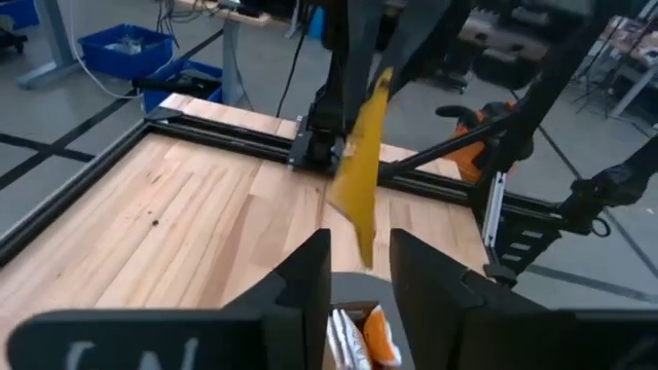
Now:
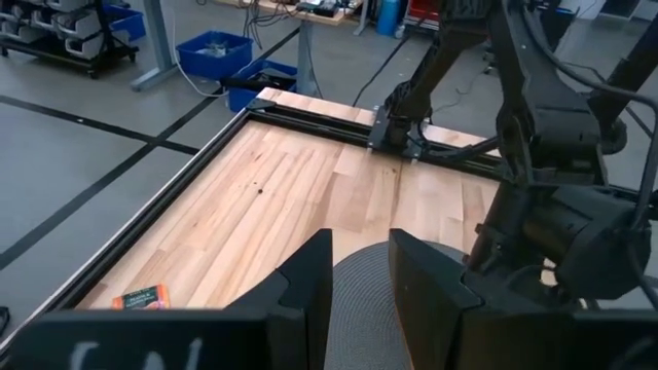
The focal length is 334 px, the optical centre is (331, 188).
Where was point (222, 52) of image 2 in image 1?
[137, 49]
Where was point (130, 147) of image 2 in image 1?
[13, 157]
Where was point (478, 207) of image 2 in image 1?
[406, 228]
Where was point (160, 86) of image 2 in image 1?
[59, 84]
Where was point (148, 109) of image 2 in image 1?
[41, 111]
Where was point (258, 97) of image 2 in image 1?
[162, 105]
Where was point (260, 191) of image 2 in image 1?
[155, 223]
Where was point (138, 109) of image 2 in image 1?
[26, 111]
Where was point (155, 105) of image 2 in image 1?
[51, 106]
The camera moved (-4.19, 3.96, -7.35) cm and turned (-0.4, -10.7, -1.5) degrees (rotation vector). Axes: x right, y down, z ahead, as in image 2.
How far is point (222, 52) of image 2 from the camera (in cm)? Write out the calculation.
In image 1: (137, 49)
Lens distortion: small
Corrected for the turn = (137, 49) rotated by (0.4, 10.7, 1.5) degrees = (216, 54)
Parallax in x = 216 - 222 = -6 px, too small to triangulate
Depth ≈ 282.3 cm
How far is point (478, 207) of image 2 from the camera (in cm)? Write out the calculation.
In image 1: (406, 228)
Lens distortion: small
Corrected for the turn = (406, 228) rotated by (0.4, 10.7, 1.5) degrees = (474, 231)
Parallax in y = 231 - 207 = 24 px
Pixels from centre = 231 - 188 = 43 px
Depth = (focal length * move down - pixels from centre * move ahead) / parallax = (334 * 3.96 - 43 * (-7.35)) / 24 = (1322.64 - (-316.05)) / 24 = 1638.69 / 24 = 68.3 cm
